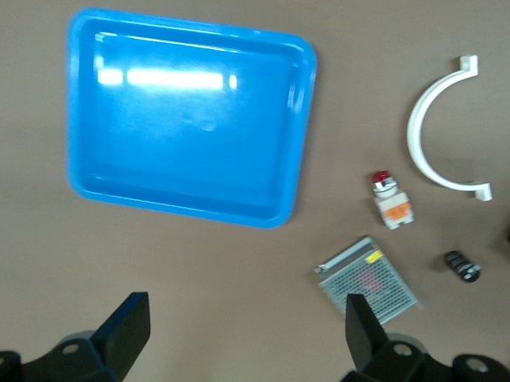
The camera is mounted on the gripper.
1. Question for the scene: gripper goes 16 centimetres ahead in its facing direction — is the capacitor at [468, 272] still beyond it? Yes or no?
Yes
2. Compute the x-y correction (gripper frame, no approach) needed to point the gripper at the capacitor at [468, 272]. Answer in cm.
You'd move 28.5 centimetres right and 8.2 centimetres down.
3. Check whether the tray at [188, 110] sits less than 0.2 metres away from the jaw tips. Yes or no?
No
